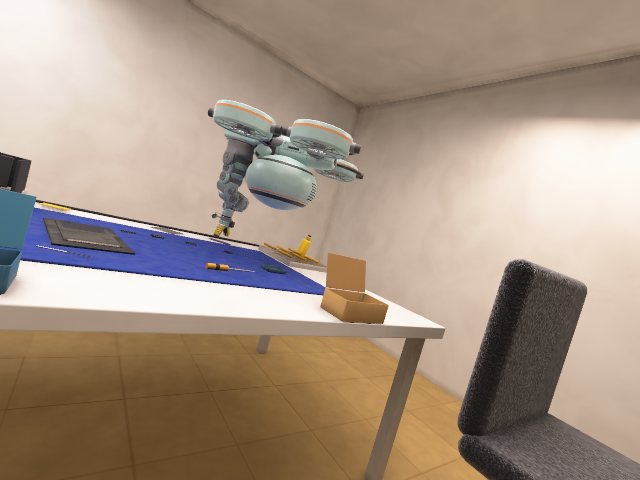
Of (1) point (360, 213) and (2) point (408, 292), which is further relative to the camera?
(1) point (360, 213)

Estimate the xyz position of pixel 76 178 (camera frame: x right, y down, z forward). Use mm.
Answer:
(-2022, -511, 2685)

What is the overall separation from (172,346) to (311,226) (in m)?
2.365

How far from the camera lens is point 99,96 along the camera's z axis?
2.662m

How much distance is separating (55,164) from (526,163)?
369.2 centimetres

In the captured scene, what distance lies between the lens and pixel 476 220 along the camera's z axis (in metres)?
2.677

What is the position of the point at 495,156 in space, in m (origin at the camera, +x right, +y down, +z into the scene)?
(1.441, -0.686, 2.656)

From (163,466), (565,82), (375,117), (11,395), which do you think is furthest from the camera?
(375,117)

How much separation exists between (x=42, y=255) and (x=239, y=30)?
3.106 m

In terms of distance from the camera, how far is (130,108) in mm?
2797

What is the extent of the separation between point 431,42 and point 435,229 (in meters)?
1.518

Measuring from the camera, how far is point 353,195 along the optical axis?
3960 mm

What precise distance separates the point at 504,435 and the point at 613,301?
1.543 m

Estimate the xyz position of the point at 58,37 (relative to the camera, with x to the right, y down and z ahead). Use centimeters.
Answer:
(-198.5, -153.7, 245.4)

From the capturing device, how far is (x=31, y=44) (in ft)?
7.810

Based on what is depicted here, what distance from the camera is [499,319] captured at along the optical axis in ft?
3.001

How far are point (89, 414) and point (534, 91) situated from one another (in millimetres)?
3428

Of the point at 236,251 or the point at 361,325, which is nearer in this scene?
the point at 361,325

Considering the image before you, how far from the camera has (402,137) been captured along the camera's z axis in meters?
3.508

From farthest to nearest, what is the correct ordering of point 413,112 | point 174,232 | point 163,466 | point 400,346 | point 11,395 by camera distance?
point 413,112, point 400,346, point 174,232, point 11,395, point 163,466

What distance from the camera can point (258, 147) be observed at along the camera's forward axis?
1476 millimetres

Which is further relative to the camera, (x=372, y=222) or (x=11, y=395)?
(x=372, y=222)

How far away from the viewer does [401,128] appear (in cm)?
354.6
